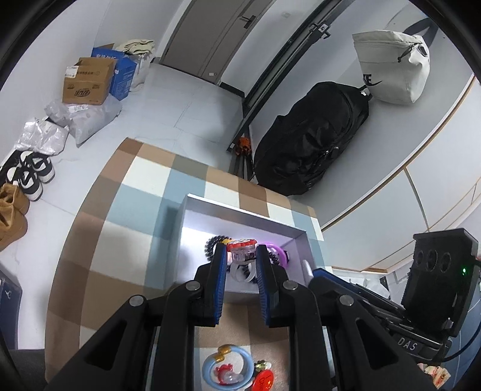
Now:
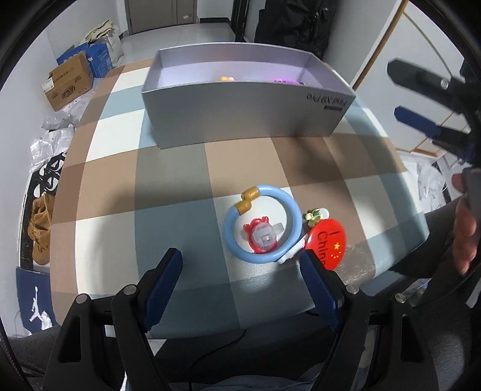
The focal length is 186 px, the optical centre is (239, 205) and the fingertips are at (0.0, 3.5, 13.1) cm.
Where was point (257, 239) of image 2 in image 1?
[224, 377]
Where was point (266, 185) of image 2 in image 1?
[235, 346]
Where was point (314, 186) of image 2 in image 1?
[266, 344]
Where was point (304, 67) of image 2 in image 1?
[293, 238]
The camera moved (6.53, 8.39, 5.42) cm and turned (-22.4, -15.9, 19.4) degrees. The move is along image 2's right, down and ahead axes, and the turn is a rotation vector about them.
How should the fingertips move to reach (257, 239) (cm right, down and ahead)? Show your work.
In image 1: (224, 377)
Lens distortion: too large to triangulate
Depth ~ 11.6 cm
Right of the camera = (x - centre x) * depth / focal length = (257 - 239) * 11.6 / 186 = 1.1 cm
Down from the camera = (y - centre y) * depth / focal length = (239 - 205) * 11.6 / 186 = 2.1 cm
Offset = (right, down, depth) - fingertips = (1.1, 2.1, 11.6) - (0.0, 3.5, 13.1) = (1.1, -1.4, -1.5) cm
Is that point where the fingertips would close? maybe
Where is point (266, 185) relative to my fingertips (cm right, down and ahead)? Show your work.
In image 1: (235, 346)
Lens distortion: too large to triangulate
Depth ~ 13.7 cm
Right of the camera = (x - centre x) * depth / focal length = (266 - 239) * 13.7 / 186 = 2.0 cm
Down from the camera = (y - centre y) * depth / focal length = (185 - 205) * 13.7 / 186 = -1.5 cm
Offset = (right, down, depth) - fingertips = (2.0, -1.5, 13.7) - (0.0, 3.5, 13.1) = (2.0, -5.0, 0.6) cm
Is that point where the fingertips would close? no
